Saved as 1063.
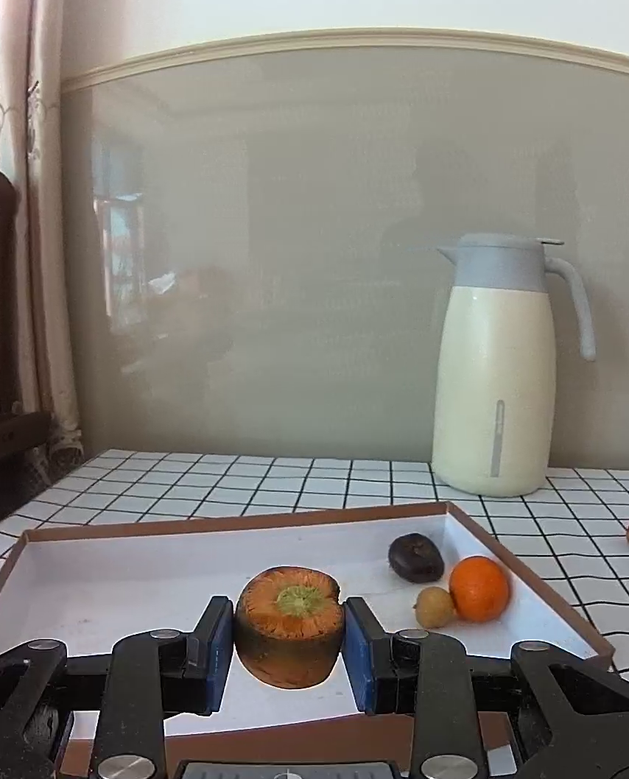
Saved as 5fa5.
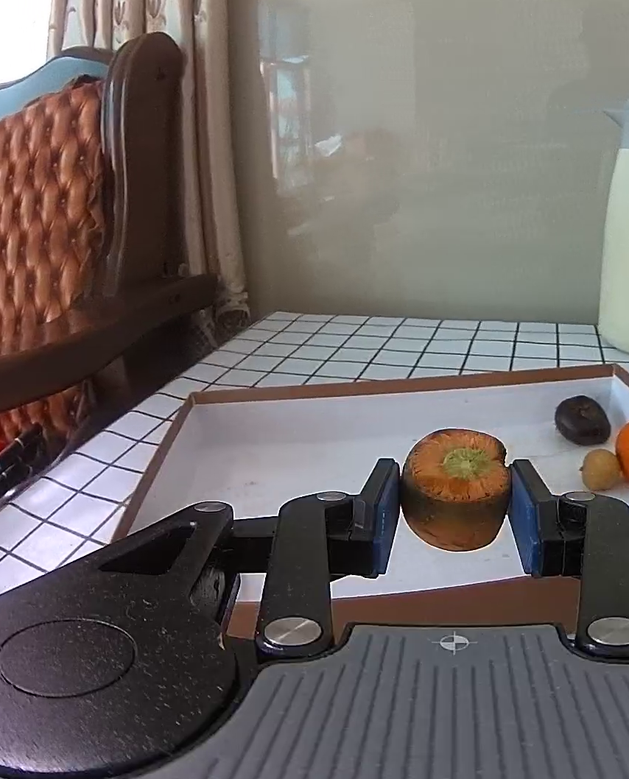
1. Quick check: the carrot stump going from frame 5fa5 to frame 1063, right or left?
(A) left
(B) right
A
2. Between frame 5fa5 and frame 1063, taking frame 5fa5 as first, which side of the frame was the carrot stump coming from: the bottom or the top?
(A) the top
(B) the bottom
A
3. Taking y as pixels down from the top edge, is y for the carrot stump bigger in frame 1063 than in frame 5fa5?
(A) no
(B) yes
B
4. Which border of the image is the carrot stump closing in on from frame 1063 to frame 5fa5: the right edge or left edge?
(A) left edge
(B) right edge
B
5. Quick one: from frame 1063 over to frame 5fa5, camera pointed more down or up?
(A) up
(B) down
B
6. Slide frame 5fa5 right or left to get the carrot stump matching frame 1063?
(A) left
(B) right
A
